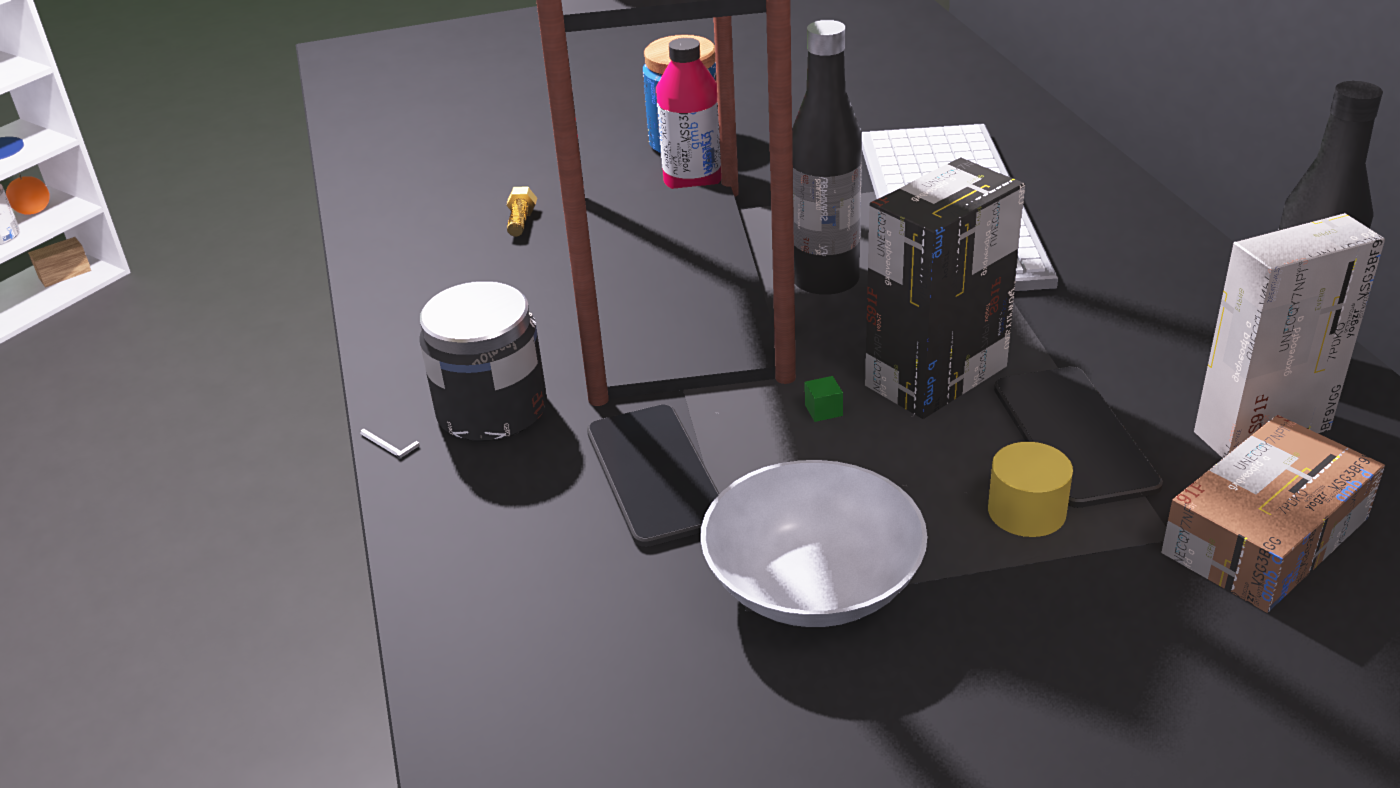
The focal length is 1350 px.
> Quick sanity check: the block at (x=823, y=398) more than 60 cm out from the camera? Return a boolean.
true
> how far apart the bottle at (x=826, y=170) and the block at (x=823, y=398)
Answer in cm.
20 cm
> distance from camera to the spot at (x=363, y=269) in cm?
126 cm
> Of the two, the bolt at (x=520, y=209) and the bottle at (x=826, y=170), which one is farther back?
the bolt
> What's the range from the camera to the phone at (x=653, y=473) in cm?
99 cm
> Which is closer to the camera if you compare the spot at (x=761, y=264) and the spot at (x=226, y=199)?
the spot at (x=761, y=264)
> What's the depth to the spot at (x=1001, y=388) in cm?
105 cm
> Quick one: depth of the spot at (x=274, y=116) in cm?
319 cm
